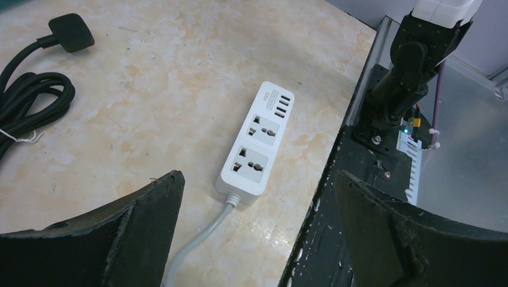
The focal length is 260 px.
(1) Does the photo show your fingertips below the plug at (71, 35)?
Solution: Yes
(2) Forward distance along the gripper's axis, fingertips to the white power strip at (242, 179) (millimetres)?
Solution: 60mm
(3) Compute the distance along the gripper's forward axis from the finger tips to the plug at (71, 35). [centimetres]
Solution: 19.6cm
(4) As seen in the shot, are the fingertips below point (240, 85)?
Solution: Yes
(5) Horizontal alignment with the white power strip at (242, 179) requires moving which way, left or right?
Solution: Left
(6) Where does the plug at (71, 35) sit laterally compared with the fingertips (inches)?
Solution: Left 8.3in
